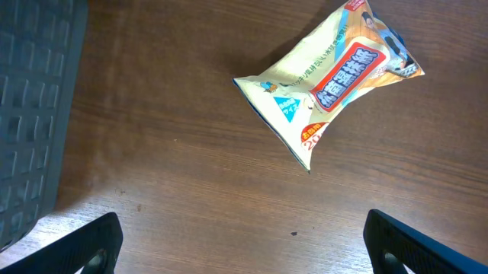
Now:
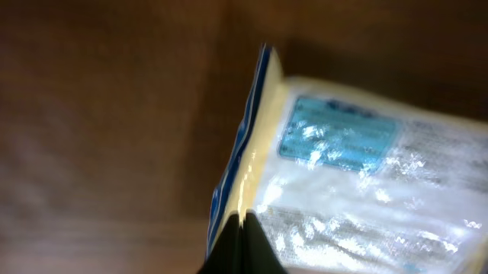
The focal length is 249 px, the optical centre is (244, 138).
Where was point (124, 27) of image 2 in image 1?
[260, 31]
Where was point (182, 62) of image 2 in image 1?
[282, 46]
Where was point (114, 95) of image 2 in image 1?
[249, 59]
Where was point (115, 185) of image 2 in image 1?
[239, 106]
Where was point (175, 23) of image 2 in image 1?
[281, 30]
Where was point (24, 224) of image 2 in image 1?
[187, 127]
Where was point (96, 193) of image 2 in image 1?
[229, 111]
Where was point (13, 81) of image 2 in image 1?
[207, 51]
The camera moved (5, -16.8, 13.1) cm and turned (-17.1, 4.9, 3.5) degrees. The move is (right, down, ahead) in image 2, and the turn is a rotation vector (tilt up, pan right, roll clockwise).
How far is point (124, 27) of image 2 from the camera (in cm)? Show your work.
Match in image 1: (260, 31)
Lens distortion: small
With the camera's turn undone = (260, 31) rotated by (17.1, -4.9, -3.5) degrees = (229, -74)
Shift in x = 229 − 124 = 105 px
Pixels from centre = 229 − 244 = -15 px
Depth = (focal length × move right − pixels from centre × move ahead) ÷ shift = (249 × 5 − (-15) × 13.1) ÷ 105 = (1245 − (-196.5)) ÷ 105 = 1441.5 ÷ 105 = 13.7 cm
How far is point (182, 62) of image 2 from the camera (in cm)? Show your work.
Match in image 1: (282, 46)
Lens distortion: small
With the camera's turn undone = (282, 46) rotated by (17.1, -4.9, -3.5) degrees = (256, -53)
Shift in y = -53 − 62 = -115 px
Pixels from centre = -53 − 138 = -191 px
Depth = (focal length × move down − pixels from centre × move ahead) ÷ shift = (249 × (-16.8) − (-191) × 13.1) ÷ (-115) = (-4183.2 − (-2502.1)) ÷ (-115) = -1681.1 ÷ (-115) = 14.6 cm
